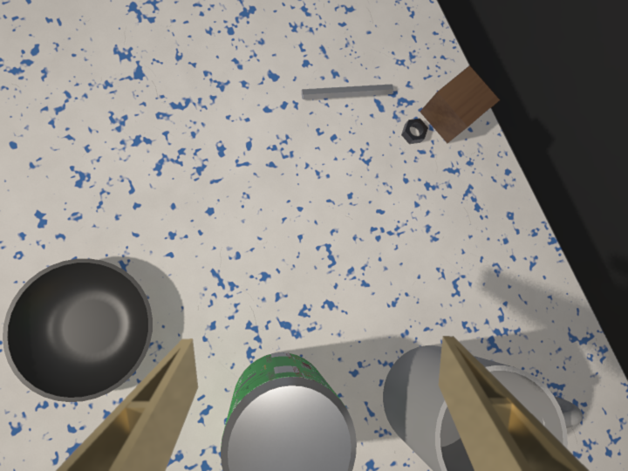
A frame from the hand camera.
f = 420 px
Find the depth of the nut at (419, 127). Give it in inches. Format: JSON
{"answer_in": 14.8}

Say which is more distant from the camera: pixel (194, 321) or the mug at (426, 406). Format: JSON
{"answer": "pixel (194, 321)"}

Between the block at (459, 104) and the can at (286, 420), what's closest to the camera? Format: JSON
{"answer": "can"}

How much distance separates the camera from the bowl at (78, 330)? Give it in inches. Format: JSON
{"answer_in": 12.4}

